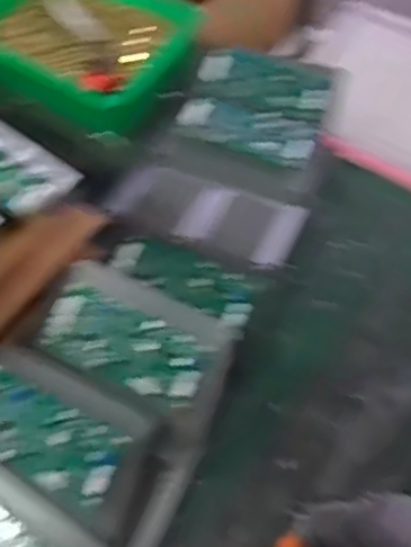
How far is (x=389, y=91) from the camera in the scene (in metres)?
1.623

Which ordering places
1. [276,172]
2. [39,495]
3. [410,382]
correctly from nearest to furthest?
1. [39,495]
2. [410,382]
3. [276,172]

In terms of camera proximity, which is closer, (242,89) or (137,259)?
(137,259)

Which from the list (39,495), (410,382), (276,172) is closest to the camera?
(39,495)

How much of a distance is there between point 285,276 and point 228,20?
47.38 inches

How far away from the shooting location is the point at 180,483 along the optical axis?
608 millimetres

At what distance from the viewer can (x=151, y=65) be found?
2.575 ft

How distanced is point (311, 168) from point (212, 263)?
0.159m

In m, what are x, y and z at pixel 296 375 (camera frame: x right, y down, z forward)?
(0.086, 0.094, 0.679)

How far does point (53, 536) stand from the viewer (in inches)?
22.85

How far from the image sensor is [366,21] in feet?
5.214

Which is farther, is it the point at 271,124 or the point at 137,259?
the point at 271,124

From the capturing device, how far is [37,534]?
1.912 feet

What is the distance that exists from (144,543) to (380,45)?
132.6 centimetres

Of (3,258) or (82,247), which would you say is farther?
(82,247)

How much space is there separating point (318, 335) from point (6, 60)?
1.628 feet

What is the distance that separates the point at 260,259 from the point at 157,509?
24.0 cm

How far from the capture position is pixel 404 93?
161.3cm

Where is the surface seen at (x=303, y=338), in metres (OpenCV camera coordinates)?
(0.095, 0.061, 0.695)

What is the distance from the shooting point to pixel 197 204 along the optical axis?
0.740 m

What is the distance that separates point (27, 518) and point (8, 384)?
4.17 inches

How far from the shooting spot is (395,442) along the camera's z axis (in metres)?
0.643

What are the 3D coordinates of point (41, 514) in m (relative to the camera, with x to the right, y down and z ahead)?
(-0.130, 0.191, 0.595)
